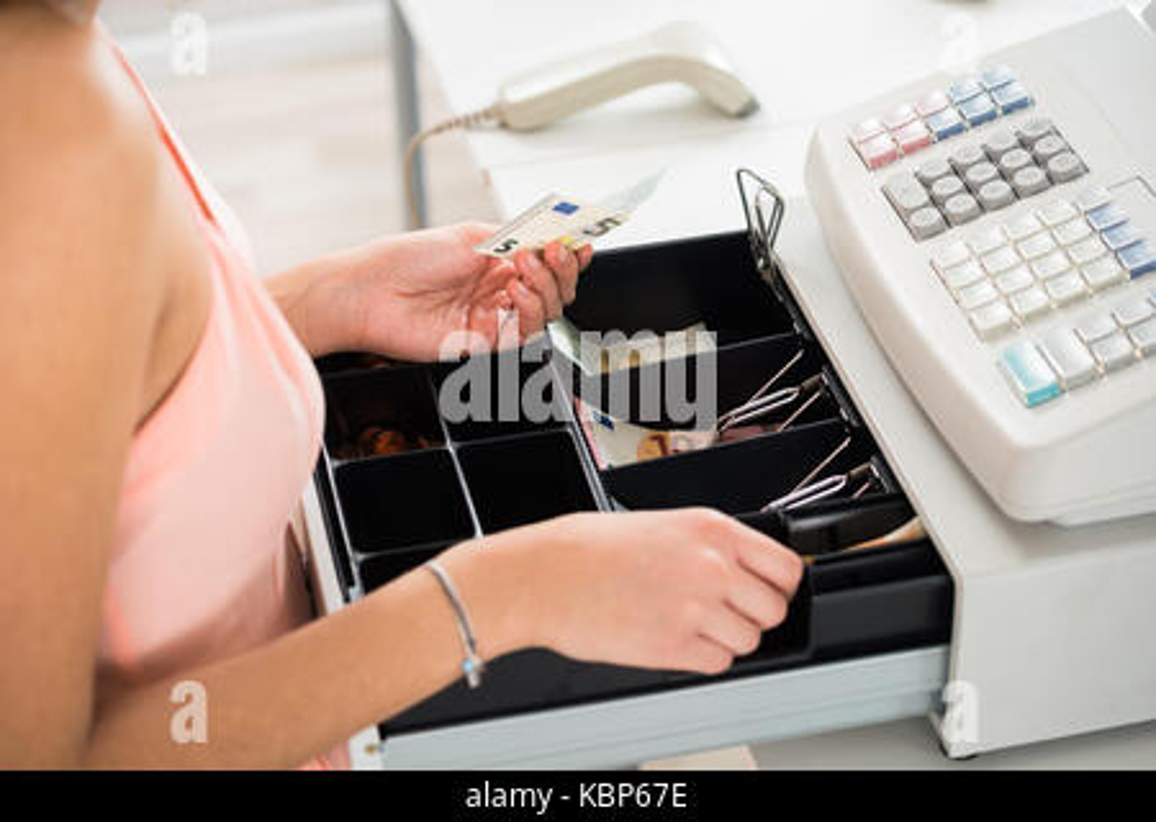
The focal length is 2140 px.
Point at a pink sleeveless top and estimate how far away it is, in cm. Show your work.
Location: (211, 479)
Opposite edges: (119, 52), (186, 669)
Size in the image = √((186 − 119)² + (669 − 52)²) = 621 px
True size ≈ 32.5 cm
Distance = focal length × true size / size in the image = 2140 × 32.5 / 621 = 112.0 cm
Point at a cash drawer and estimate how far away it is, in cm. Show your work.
Location: (558, 468)
Opposite edges: (317, 473), (949, 581)
Size in the image = √((949 − 317)² + (581 − 473)²) = 641 px
True size ≈ 37.8 cm
Distance = focal length × true size / size in the image = 2140 × 37.8 / 641 = 126.2 cm
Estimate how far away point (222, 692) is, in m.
1.09
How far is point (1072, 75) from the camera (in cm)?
130.4
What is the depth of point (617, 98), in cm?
174.2
